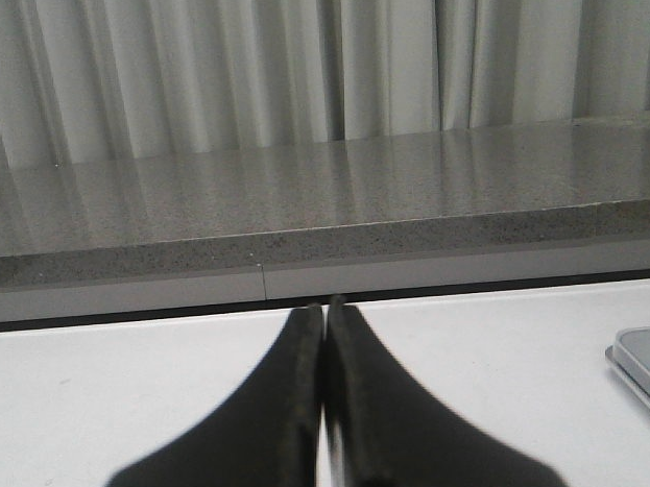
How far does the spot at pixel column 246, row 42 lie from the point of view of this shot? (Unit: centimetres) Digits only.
108.3
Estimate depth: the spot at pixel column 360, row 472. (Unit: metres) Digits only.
0.063
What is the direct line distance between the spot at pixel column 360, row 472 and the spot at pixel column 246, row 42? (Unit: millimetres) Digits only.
1132
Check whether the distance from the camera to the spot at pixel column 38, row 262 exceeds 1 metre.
No.
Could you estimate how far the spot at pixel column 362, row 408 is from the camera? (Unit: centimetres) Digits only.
7.6
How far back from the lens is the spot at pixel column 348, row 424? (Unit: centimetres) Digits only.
7.9
